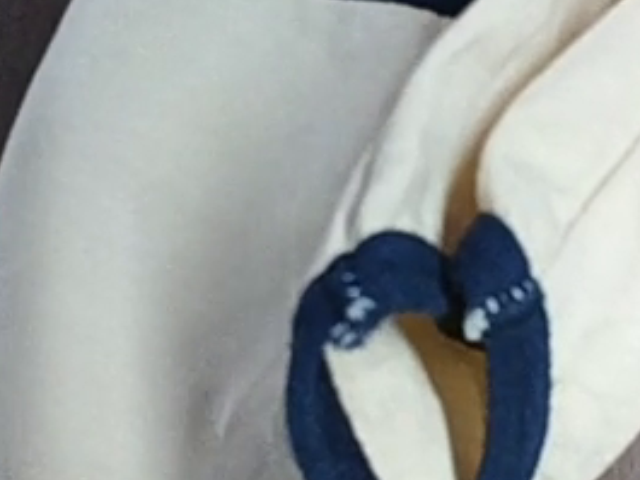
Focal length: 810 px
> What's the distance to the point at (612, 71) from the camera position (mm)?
approx. 82 millimeters
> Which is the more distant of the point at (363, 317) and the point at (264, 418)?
the point at (264, 418)
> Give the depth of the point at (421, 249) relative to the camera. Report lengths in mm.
approx. 76 millimeters
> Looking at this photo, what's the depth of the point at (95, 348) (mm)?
approx. 127 millimeters
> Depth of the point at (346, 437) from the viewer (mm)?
approx. 74 millimeters
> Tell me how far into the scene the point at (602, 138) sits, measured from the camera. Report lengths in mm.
approx. 81 millimeters
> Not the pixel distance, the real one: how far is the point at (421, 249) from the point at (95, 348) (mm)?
approx. 71 millimeters
